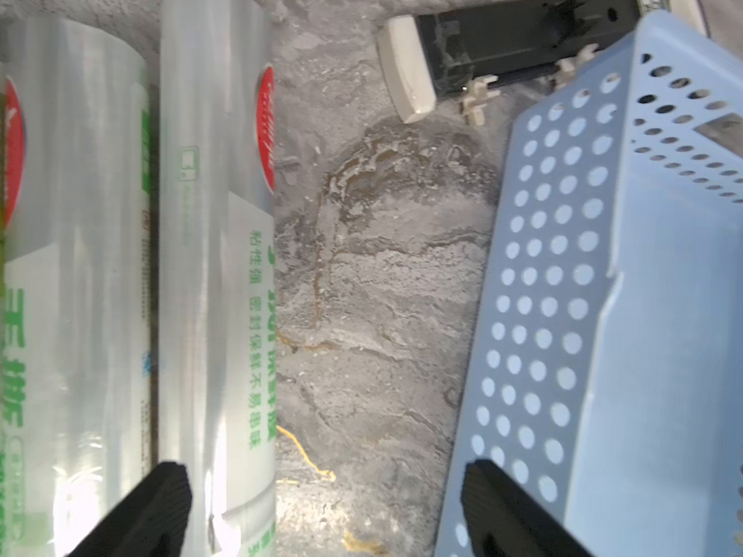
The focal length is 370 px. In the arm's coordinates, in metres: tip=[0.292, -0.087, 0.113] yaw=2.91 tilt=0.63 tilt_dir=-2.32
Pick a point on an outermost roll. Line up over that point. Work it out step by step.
Outermost roll: pixel (216, 219)
Spot straight below the gripper: (276, 415)
Offset right in the image ≈ -0.025 m
Offset up in the image ≈ 0.073 m
Image right, in the arm's axes = (cos(yaw), sin(yaw)) = (cos(2.91), sin(2.91)) = (-0.973, 0.230)
Image up, in the arm's axes = (-sin(yaw), cos(yaw)) = (-0.230, -0.973)
Move = offset right × image right + offset up × image up = -0.025 × (-0.973, 0.230) + 0.073 × (-0.230, -0.973) = (0.008, -0.077) m
Target = tip + move = (0.292, -0.087) + (0.008, -0.077) = (0.300, -0.164) m
Length of the move = √(0.008² + (-0.077)²) = 0.077 m
Lined up to begin with (within 0.02 m)? 0.077 ≥ 0.02, so no
